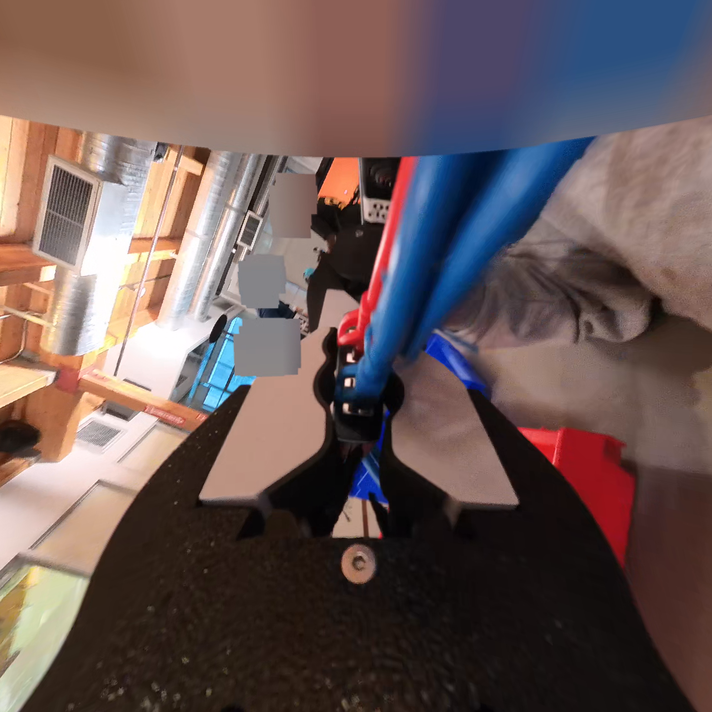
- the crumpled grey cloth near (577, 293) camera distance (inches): 12
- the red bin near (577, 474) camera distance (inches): 9
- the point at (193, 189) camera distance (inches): 186
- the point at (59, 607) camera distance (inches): 109
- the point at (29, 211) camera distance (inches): 100
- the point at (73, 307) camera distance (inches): 94
